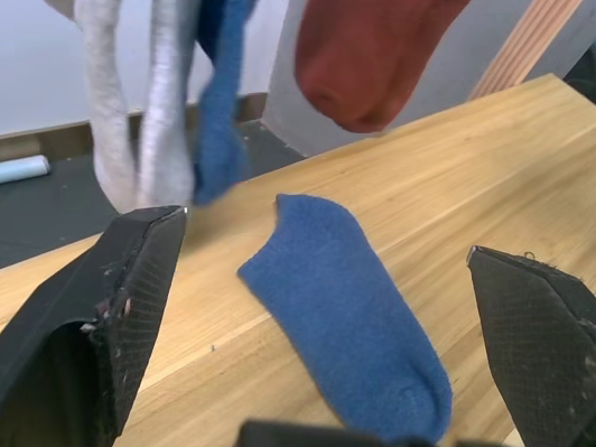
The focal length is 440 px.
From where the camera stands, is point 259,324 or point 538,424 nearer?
point 538,424

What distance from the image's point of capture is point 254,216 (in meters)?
0.326

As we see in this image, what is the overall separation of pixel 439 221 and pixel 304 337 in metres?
0.169

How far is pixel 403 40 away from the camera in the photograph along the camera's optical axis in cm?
31.3

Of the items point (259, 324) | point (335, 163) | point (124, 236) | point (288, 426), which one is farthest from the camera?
point (335, 163)

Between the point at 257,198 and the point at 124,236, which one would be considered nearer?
the point at 124,236

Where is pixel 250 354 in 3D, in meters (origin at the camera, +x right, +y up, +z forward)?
(-0.028, -0.077, 0.262)

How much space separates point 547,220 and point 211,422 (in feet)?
1.111

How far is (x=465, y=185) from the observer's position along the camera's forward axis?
0.405 metres

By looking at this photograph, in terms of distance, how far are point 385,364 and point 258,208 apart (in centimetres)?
14.3

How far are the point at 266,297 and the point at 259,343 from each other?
2.9 cm

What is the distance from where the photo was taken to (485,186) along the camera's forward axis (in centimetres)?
41.0

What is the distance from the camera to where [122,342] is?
0.067m

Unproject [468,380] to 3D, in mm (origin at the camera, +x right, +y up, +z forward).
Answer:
(107, -98, 274)

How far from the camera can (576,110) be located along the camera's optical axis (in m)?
0.564

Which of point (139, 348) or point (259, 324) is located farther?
point (259, 324)

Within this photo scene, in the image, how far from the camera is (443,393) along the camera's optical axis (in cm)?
25.5

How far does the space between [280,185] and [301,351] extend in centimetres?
14.0

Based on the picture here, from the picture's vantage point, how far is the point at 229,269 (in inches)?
11.60

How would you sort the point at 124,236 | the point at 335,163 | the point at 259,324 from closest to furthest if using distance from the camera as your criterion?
1. the point at 124,236
2. the point at 259,324
3. the point at 335,163

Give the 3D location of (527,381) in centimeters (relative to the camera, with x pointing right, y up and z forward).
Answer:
(4.2, -2.9, 8.1)

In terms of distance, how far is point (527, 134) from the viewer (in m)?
0.490

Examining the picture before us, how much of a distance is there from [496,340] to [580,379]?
0.084ft
